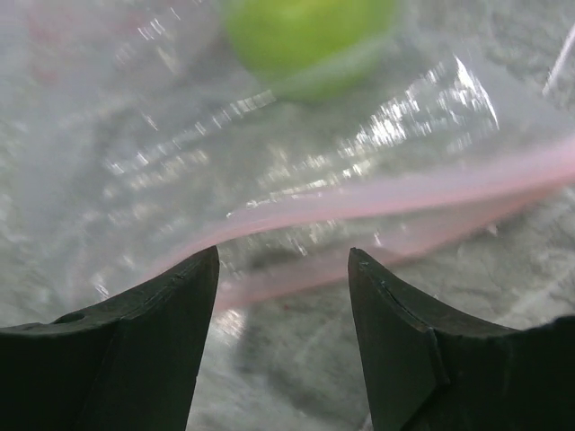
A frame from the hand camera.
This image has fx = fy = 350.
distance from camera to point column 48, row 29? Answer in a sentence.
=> I'd estimate 9.1 inches.
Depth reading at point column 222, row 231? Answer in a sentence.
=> It's roughly 7.5 inches from the lens.
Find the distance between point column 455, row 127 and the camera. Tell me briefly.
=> 7.2 inches or so.
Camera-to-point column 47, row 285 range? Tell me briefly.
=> About 7.8 inches from the camera.
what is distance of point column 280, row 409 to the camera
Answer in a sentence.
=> That's 6.7 inches.
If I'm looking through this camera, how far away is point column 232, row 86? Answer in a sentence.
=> Point column 232, row 86 sits about 8.1 inches away.
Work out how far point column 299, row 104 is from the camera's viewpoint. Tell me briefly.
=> Estimated at 7.7 inches.
